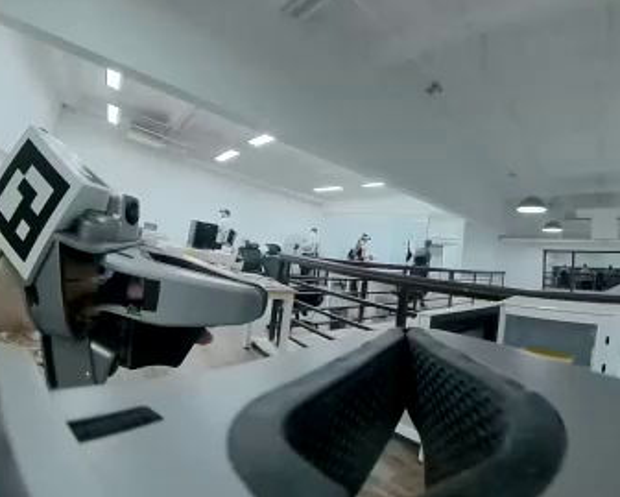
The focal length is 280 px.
the microwave located at [565, 335] or the surface at [403, 41] in front:
microwave located at [565, 335]
the surface at [283, 72] distance from viewpoint (metres):
2.47
front-most of the surface at [381, 117], the surface at [547, 342]:
surface at [547, 342]
the surface at [545, 329] vs the surface at [547, 24] closest:
surface at [545, 329]
